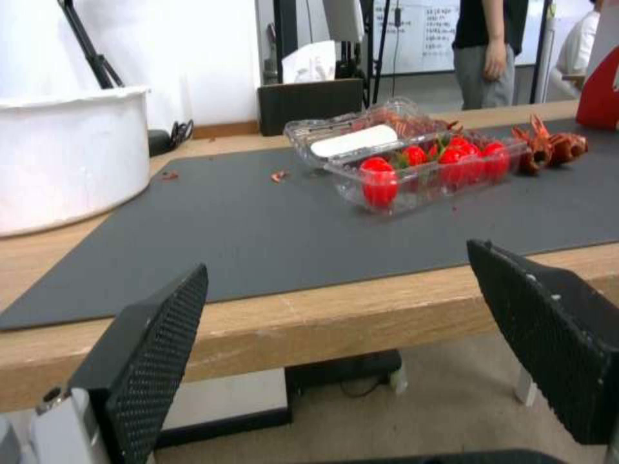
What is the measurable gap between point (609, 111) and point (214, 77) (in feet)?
2.519

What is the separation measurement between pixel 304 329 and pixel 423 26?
2.791 meters

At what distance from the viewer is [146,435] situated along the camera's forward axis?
7.8 centimetres

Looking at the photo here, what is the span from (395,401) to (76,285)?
110.5 cm

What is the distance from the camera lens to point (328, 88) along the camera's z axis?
686 mm

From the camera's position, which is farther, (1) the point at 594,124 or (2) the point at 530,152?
(1) the point at 594,124

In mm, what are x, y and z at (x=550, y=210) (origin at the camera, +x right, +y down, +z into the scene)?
(217, -16, 277)

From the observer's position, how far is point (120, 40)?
0.707 m

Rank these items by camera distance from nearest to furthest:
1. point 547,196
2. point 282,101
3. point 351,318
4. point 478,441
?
point 351,318, point 547,196, point 282,101, point 478,441

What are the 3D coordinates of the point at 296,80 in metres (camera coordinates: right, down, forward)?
(-0.027, -0.264, 0.716)

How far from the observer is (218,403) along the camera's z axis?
1.046 m

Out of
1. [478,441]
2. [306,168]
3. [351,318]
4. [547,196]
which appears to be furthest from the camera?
[478,441]

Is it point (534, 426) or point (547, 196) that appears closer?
point (547, 196)

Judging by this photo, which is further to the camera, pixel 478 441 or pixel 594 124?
pixel 478 441

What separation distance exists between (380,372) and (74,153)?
1079mm

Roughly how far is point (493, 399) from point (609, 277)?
111.8cm

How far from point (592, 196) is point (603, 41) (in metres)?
0.412

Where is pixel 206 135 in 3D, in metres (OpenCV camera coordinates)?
(-0.242, -0.179, 0.748)

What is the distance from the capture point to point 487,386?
1156 millimetres

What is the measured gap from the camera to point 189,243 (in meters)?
0.280

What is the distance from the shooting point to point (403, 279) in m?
0.217

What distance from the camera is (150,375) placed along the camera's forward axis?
81 mm

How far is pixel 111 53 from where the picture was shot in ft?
2.336
